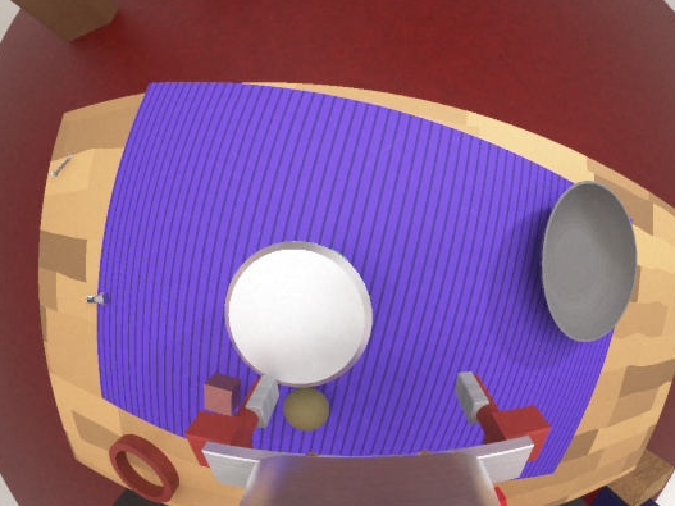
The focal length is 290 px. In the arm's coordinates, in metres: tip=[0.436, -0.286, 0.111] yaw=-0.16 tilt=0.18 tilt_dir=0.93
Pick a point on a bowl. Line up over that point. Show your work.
Bowl: pixel (588, 261)
Where the gripper would land: (355, 328)
Offset right in the picture ≈ 0.263 m
Offset up in the picture ≈ 0.055 m
Picture right, in the arm's axes = (cos(yaw), sin(yaw)) = (cos(-0.16), sin(-0.16)) = (0.987, -0.159)
Picture up, in the arm's axes = (-sin(yaw), cos(yaw)) = (0.159, 0.987)
Move = offset right * picture right + offset up * picture up = 0.263 * (0.987, -0.159) + 0.055 * (0.159, 0.987) = (0.268, 0.012) m
New position = tip + move = (0.436, -0.286) + (0.268, 0.012) = (0.704, -0.274) m
Length of the move = sqrt(0.268^2 + 0.012^2) = 0.268 m
Already lined up (within 0.02 m)? 0.268 >= 0.02, so no
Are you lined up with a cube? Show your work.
Cube: pixel (222, 393)
Where the gripper would land: (355, 328)
Offset right in the picture ≈ -0.118 m
Offset up in the picture ≈ -0.052 m
Picture right, in the arm's axes = (cos(yaw), sin(yaw)) = (cos(-0.16), sin(-0.16)) = (0.987, -0.159)
Picture up, in the arm's axes = (-sin(yaw), cos(yaw)) = (0.159, 0.987)
Move = offset right * picture right + offset up * picture up = -0.118 * (0.987, -0.159) + (-0.052) * (0.159, 0.987) = (-0.125, -0.033) m
New position = tip + move = (0.436, -0.286) + (-0.125, -0.033) = (0.311, -0.319) m
Length of the move = sqrt((-0.125)^2 + (-0.033)^2) = 0.129 m
Lined up (within 0.02 m)? 0.129 >= 0.02, so no
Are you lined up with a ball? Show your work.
Ball: pixel (306, 409)
Where the gripper would land: (355, 328)
Offset right in the picture ≈ -0.042 m
Offset up in the picture ≈ -0.057 m
Picture right, in the arm's axes = (cos(yaw), sin(yaw)) = (cos(-0.16), sin(-0.16)) = (0.987, -0.159)
Picture up, in the arm's axes = (-sin(yaw), cos(yaw)) = (0.159, 0.987)
Move = offset right * picture right + offset up * picture up = -0.042 * (0.987, -0.159) + (-0.057) * (0.159, 0.987) = (-0.051, -0.050) m
New position = tip + move = (0.436, -0.286) + (-0.051, -0.050) = (0.385, -0.336) m
Length of the move = sqrt((-0.051)^2 + (-0.050)^2) = 0.071 m
Lined up (within 0.02 m)? 0.071 >= 0.02, so no
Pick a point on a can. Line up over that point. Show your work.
Can: pixel (299, 313)
Where the gripper would land: (355, 328)
Offset right in the picture ≈ -0.030 m
Offset up in the picture ≈ 0.038 m
Picture right, in the arm's axes = (cos(yaw), sin(yaw)) = (cos(-0.16), sin(-0.16)) = (0.987, -0.159)
Picture up, in the arm's axes = (-sin(yaw), cos(yaw)) = (0.159, 0.987)
Move = offset right * picture right + offset up * picture up = -0.030 * (0.987, -0.159) + 0.038 * (0.159, 0.987) = (-0.024, 0.042) m
New position = tip + move = (0.436, -0.286) + (-0.024, 0.042) = (0.412, -0.244) m
Length of the move = sqrt((-0.024)^2 + 0.042^2) = 0.048 m
Already lined up (within 0.02 m)? 0.048 >= 0.02, so no
